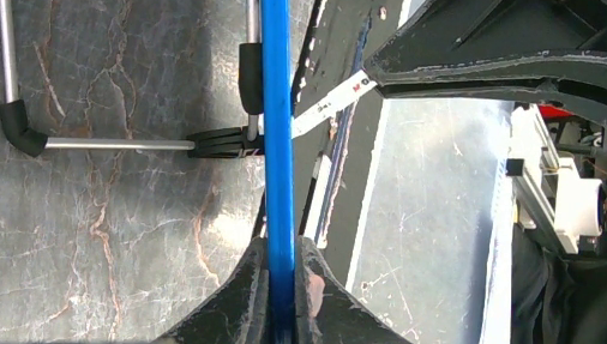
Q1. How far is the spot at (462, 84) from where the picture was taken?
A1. From the lens, the spot at (462, 84) is about 9.0 inches away.

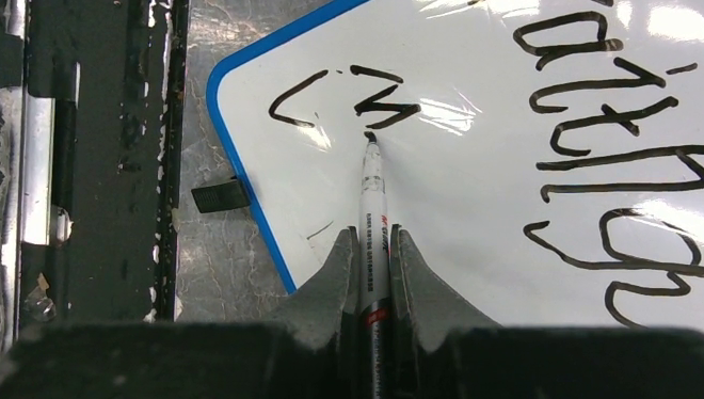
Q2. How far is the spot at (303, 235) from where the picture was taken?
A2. From the lens, the spot at (303, 235) is about 8.7 inches away.

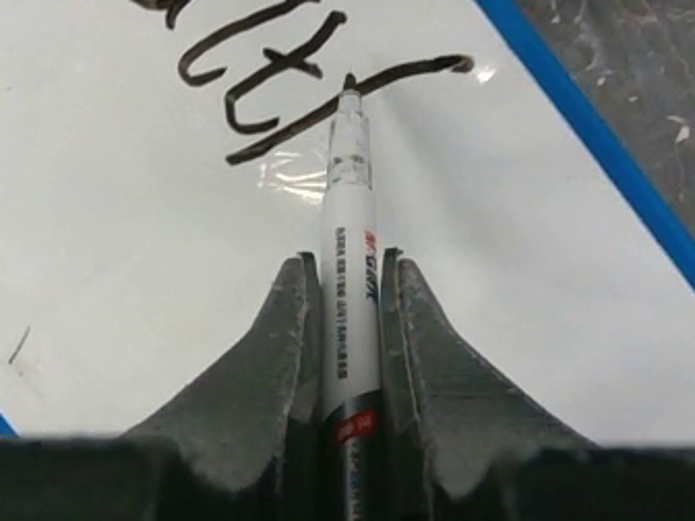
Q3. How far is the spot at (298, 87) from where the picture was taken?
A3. From the lens, the spot at (298, 87) is about 8.1 inches away.

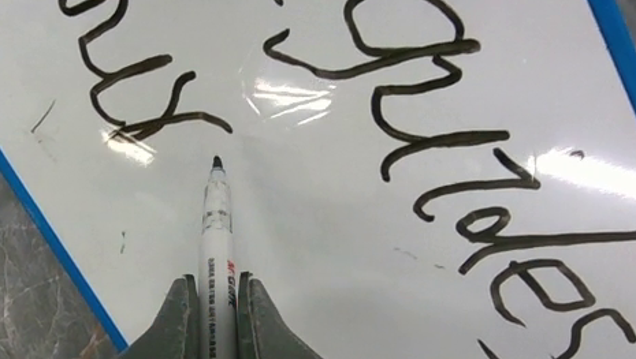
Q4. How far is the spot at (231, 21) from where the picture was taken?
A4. From the lens, the spot at (231, 21) is about 7.6 inches away.

